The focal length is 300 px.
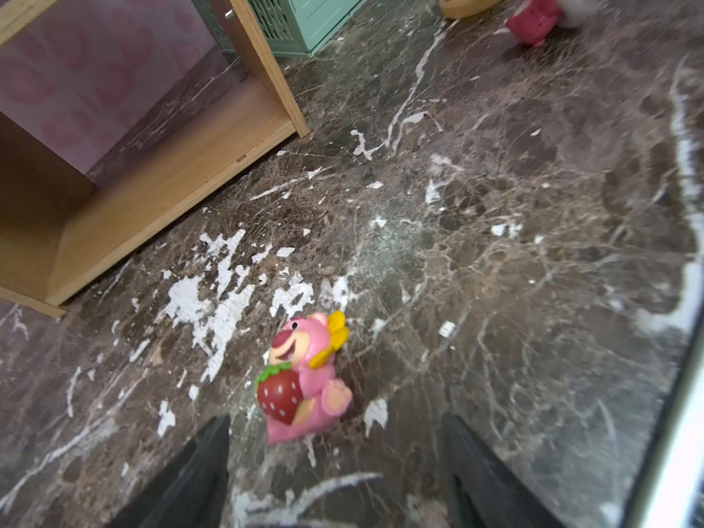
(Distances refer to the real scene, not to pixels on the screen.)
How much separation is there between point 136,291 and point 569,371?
0.330 m

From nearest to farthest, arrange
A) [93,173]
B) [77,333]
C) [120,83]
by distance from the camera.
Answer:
[77,333] → [93,173] → [120,83]

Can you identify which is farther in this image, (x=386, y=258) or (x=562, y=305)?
(x=386, y=258)

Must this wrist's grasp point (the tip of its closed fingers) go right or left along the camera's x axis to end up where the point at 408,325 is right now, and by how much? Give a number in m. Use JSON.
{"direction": "right", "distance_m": 0.038}

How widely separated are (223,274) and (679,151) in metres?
0.296

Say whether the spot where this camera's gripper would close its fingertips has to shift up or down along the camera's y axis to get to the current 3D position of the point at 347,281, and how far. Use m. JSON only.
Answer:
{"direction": "up", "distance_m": 0.039}

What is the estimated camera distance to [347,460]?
146 mm

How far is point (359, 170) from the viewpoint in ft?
0.804

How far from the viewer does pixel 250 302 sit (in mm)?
216

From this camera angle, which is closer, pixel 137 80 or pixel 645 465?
pixel 645 465

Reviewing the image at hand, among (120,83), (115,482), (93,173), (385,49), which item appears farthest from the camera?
(120,83)

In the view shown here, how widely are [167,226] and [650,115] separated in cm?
39.3

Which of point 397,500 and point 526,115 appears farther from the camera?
point 526,115

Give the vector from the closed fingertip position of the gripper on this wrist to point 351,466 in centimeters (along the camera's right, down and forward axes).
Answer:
(0.6, 4.2, 4.9)

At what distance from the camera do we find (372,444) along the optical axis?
14.7cm

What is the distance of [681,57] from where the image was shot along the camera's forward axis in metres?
0.196

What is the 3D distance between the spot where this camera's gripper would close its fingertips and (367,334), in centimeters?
8.1

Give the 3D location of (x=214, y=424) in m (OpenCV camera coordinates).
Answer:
(-0.041, 0.044, 0.085)

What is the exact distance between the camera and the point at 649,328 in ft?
0.445

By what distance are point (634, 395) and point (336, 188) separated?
20.3 cm

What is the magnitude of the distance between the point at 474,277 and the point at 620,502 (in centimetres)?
9.7

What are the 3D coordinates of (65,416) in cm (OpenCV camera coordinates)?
(-23.0, 11.4, 22.2)

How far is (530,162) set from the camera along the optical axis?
19.5 cm

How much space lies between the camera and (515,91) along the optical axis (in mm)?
229

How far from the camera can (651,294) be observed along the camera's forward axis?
0.465ft

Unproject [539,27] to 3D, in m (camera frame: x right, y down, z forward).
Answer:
(0.138, -0.164, 0.228)

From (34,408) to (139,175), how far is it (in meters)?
0.242
